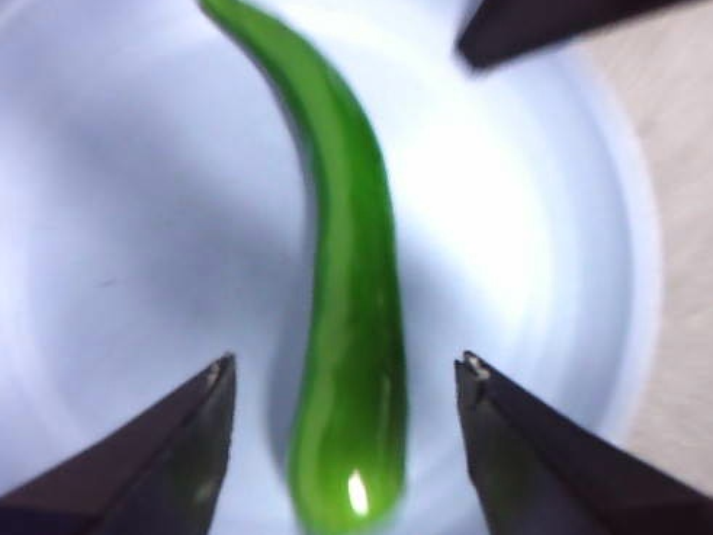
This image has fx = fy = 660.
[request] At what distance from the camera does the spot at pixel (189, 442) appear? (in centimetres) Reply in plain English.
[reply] The spot at pixel (189, 442) sits 9.4 centimetres from the camera.
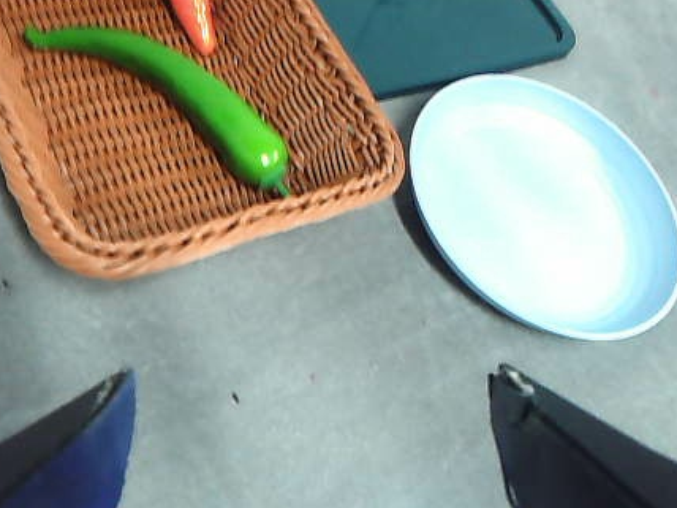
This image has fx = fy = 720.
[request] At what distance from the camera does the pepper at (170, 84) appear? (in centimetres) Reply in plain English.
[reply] The pepper at (170, 84) sits 38.9 centimetres from the camera.
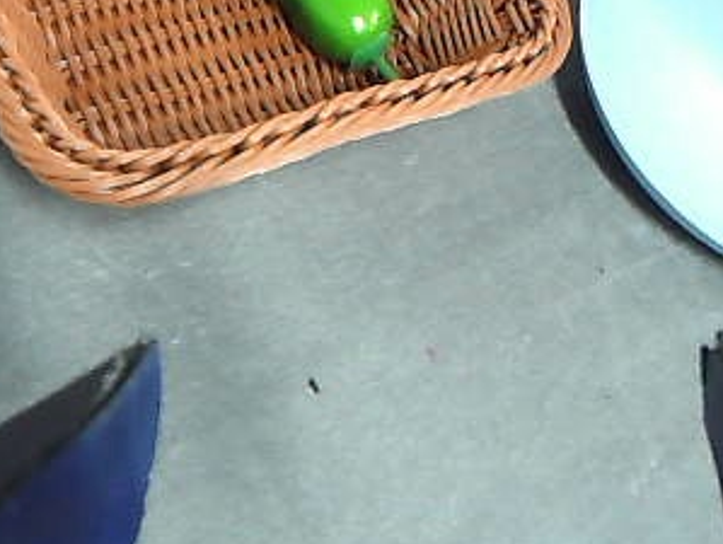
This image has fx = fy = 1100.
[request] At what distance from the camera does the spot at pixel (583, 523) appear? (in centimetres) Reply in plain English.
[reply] The spot at pixel (583, 523) sits 36.5 centimetres from the camera.
